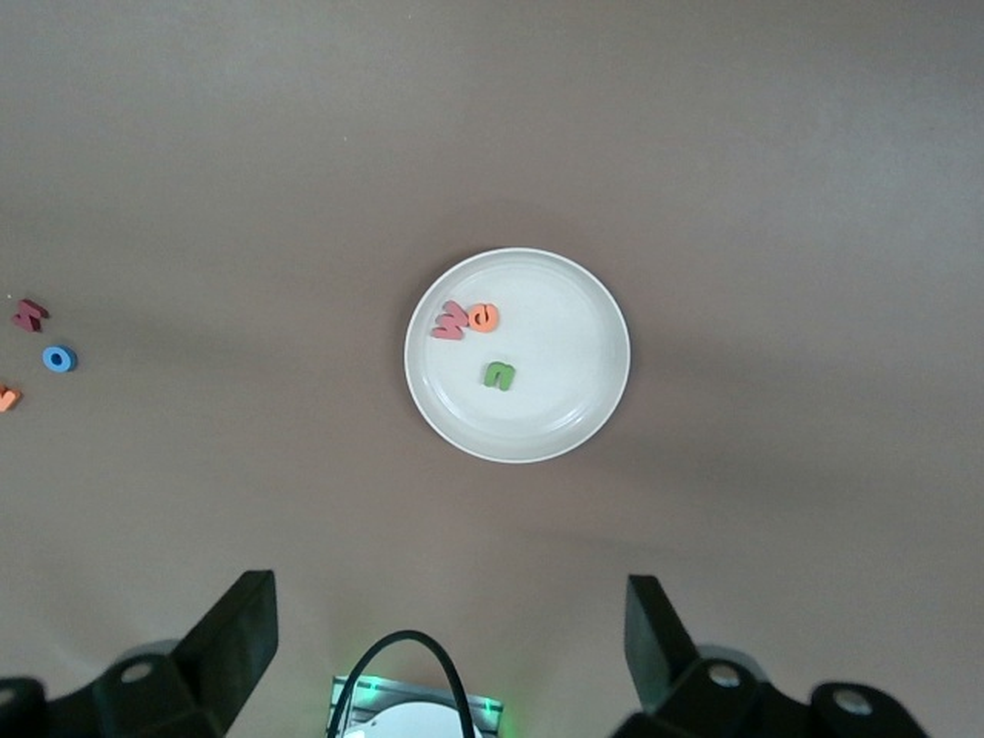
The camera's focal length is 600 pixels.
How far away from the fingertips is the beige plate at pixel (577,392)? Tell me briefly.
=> 15.7 in from the fingertips.
